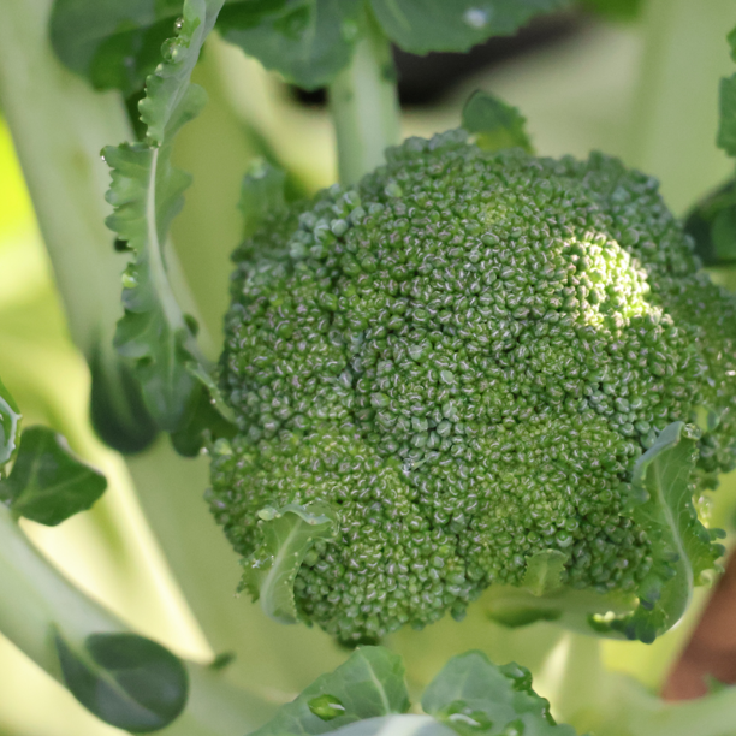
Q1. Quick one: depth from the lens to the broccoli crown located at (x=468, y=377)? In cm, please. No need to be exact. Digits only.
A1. 24

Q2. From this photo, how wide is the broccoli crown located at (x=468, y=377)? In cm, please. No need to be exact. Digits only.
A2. 11

